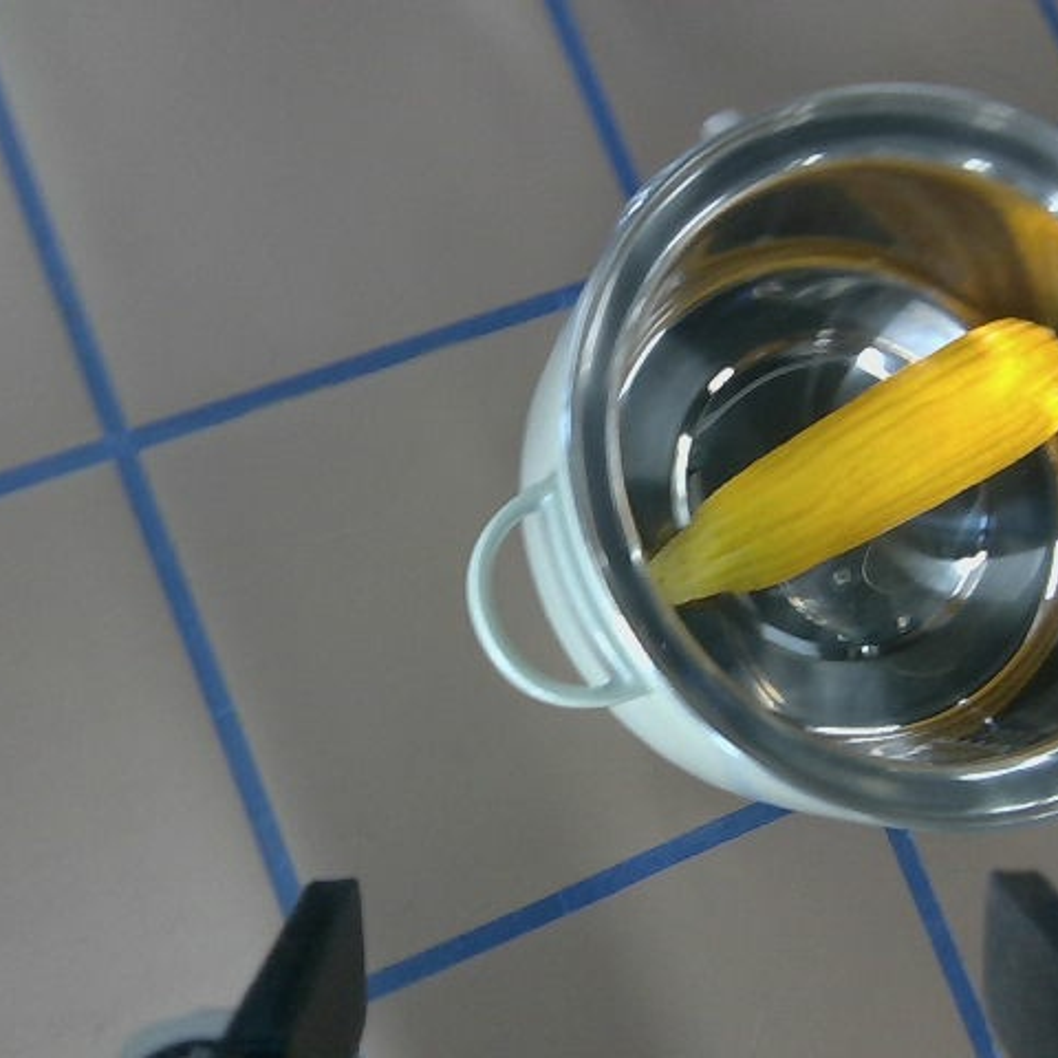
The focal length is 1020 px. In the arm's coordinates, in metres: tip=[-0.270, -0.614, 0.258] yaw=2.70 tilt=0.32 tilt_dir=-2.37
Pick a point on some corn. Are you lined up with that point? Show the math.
Corn: at (968, 408)
Spot straight below the gripper: (545, 797)
Gap right in the picture ≈ 0.140 m
Gap up in the picture ≈ 0.135 m
Picture right, in the arm's axes = (cos(yaw), sin(yaw)) = (cos(2.70), sin(2.70)) = (-0.904, 0.427)
Picture up, in the arm's axes = (-sin(yaw), cos(yaw)) = (-0.427, -0.904)
Move = gap right × picture right + gap up × picture up = 0.140 × (-0.904, 0.427) + 0.135 × (-0.427, -0.904) = (-0.184, -0.062) m
Goal = tip + move = (-0.270, -0.614) + (-0.184, -0.062) = (-0.454, -0.676) m
Distance to move = √((-0.184)² + (-0.062)²) = 0.194 m
Lined up (within 0.02 m)? 0.194 ≥ 0.02, so no
